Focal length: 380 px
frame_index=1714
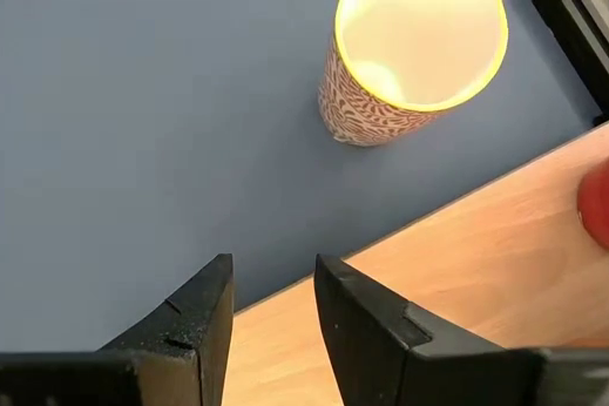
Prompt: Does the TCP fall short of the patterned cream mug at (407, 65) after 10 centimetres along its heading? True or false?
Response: true

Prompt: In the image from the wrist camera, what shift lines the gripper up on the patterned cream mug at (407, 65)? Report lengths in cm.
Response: right 9.8, up 5.9

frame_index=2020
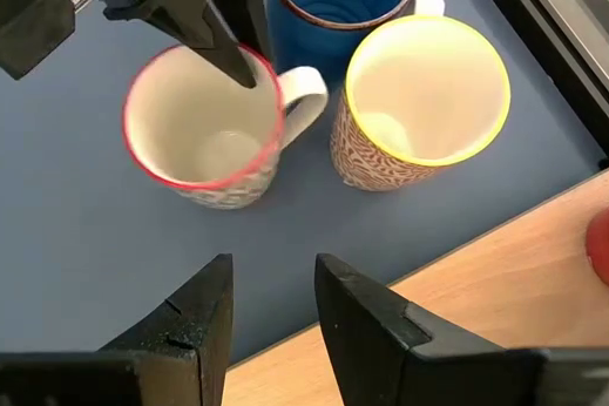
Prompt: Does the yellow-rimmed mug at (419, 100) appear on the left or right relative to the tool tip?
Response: right

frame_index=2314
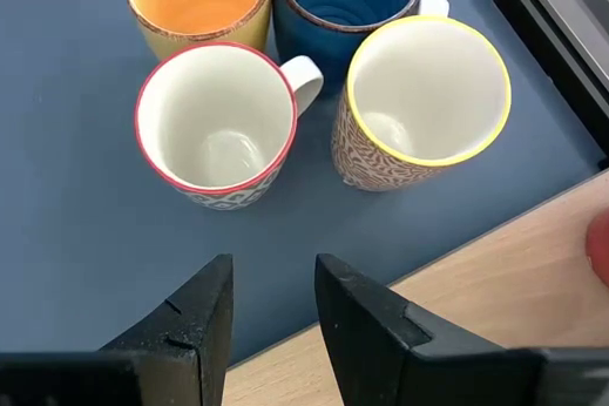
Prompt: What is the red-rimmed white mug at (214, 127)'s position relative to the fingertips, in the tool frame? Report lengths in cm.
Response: left 3.6, up 1.5, forward 19.2

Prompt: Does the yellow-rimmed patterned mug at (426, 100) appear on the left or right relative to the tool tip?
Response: right

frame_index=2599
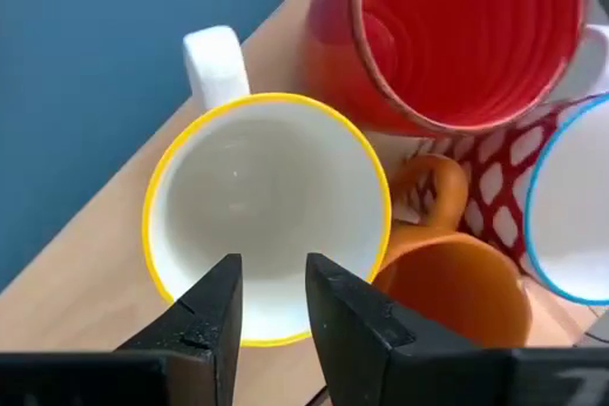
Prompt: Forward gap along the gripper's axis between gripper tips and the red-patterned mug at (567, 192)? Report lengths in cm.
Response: 5.5

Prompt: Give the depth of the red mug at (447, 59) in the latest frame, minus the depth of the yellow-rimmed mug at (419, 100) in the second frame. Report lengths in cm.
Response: -7.3

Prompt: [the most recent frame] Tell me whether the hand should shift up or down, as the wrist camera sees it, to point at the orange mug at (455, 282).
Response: down

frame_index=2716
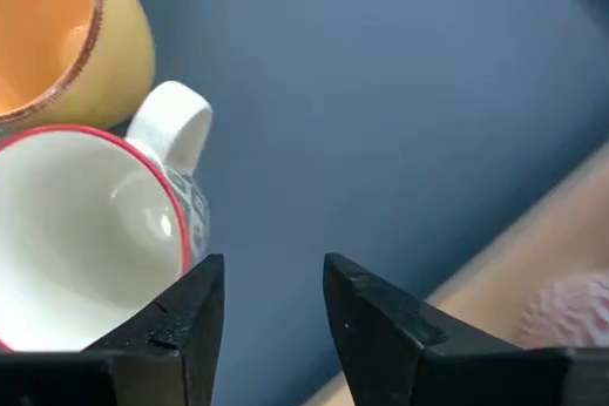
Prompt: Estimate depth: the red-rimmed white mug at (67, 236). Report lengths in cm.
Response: 18.1

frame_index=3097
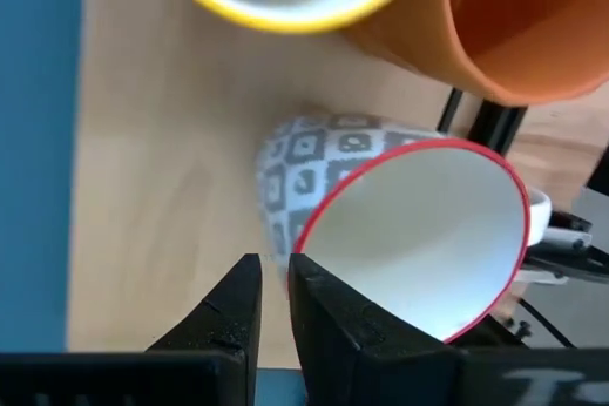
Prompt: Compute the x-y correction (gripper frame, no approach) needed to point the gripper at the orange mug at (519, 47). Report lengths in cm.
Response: right 9.7, up 6.4

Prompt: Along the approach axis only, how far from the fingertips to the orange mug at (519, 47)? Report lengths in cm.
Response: 6.8

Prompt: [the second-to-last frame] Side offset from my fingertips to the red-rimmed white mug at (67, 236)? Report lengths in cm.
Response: left 9.7

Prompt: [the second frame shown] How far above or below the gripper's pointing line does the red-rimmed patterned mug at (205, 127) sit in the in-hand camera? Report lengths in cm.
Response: up 1.7

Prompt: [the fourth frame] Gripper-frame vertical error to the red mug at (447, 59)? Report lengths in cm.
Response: up 6.0

